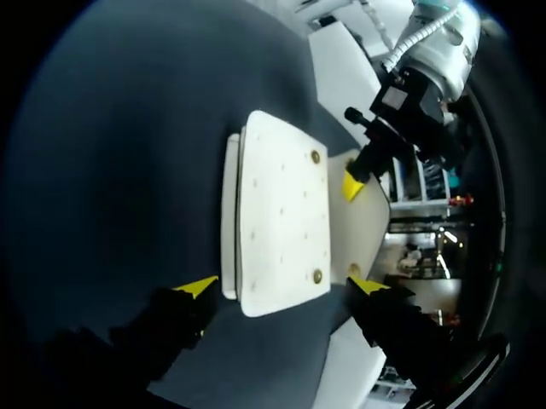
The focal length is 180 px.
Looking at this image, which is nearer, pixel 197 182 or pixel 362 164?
pixel 197 182

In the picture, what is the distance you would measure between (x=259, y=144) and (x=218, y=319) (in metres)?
0.200

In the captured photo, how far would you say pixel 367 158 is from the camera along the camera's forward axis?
195 millimetres

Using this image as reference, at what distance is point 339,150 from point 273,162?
327 mm

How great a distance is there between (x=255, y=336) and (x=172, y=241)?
175mm

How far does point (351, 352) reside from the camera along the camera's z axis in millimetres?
326

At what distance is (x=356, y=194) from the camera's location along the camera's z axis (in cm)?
23.0

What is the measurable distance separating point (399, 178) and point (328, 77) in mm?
2200

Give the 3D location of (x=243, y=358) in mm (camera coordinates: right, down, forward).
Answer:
(-55, 210, 193)

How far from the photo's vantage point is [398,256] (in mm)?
3308

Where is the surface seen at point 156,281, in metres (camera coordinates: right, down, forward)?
(-0.120, 0.067, 0.134)

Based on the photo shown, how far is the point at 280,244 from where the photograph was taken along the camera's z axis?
0.172m

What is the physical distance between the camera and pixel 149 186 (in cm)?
13.6

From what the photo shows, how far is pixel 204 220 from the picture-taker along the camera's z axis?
7.04 inches

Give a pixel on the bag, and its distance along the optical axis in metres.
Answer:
[281,214], 0.175 metres

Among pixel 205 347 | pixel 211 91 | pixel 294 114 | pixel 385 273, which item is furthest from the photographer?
pixel 385 273

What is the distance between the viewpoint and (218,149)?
0.194 meters

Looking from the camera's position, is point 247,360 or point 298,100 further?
point 298,100
